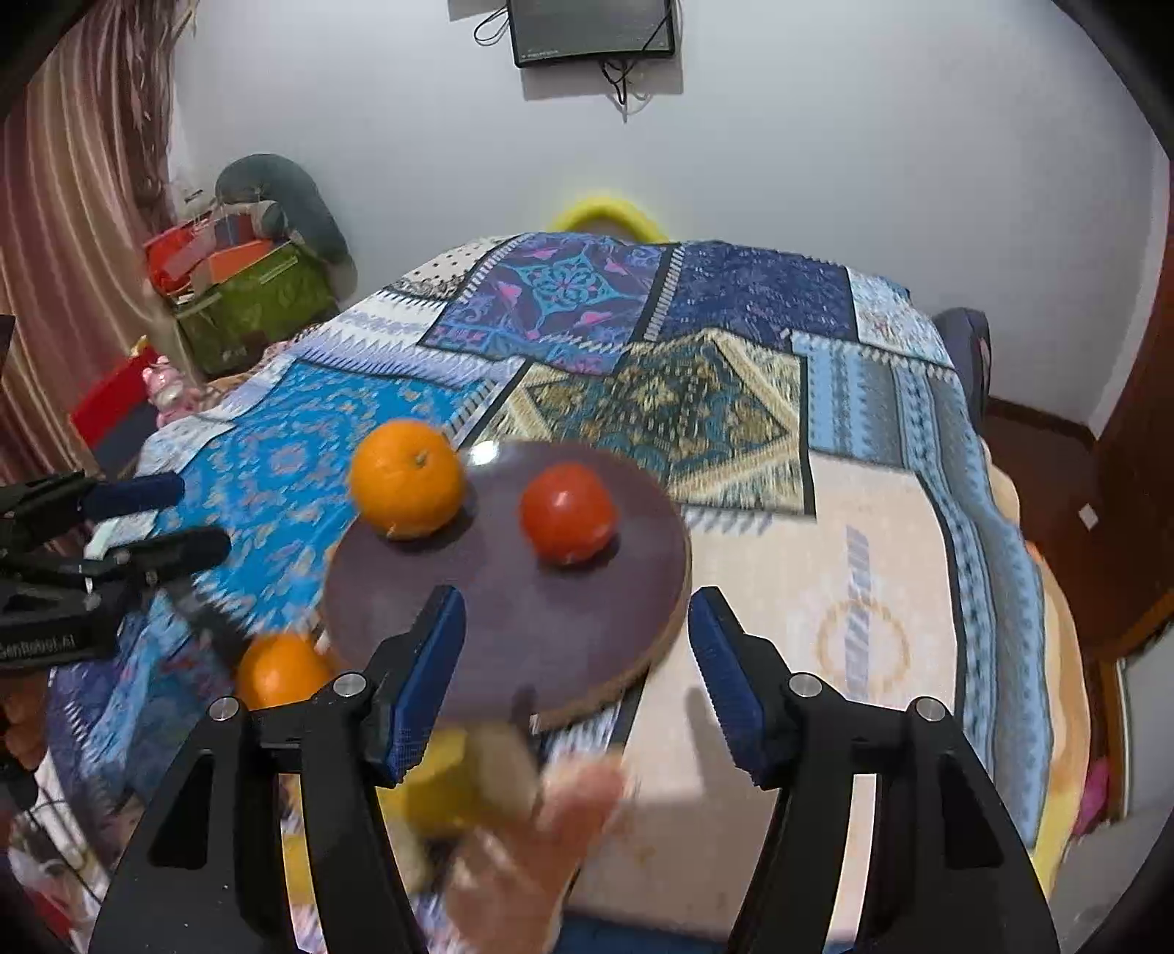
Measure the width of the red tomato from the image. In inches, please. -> I'd estimate 1.8 inches.
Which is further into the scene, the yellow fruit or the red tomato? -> I'd go with the red tomato.
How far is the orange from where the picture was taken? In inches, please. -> 8.9 inches.
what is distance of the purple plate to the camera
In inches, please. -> I'd estimate 8.3 inches.
